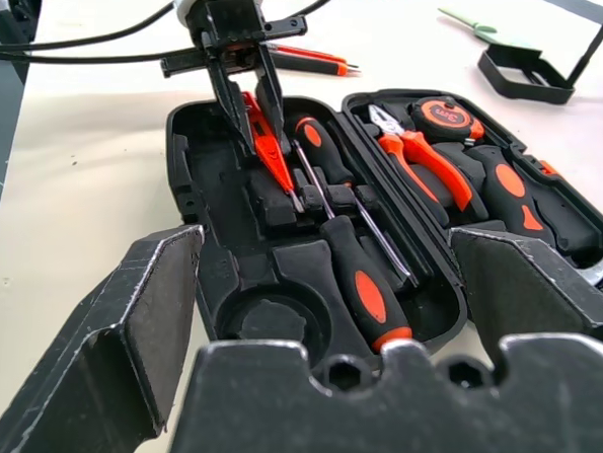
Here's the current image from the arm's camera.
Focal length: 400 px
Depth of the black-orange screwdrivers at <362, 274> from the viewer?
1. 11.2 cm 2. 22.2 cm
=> 2
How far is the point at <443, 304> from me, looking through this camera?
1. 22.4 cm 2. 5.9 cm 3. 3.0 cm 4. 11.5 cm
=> 1
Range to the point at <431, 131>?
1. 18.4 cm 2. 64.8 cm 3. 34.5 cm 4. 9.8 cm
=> 3
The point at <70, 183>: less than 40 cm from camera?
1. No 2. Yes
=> 2
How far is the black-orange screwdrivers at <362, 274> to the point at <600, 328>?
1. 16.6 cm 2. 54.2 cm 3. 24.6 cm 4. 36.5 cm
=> 1
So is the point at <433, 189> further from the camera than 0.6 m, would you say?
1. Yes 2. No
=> 2
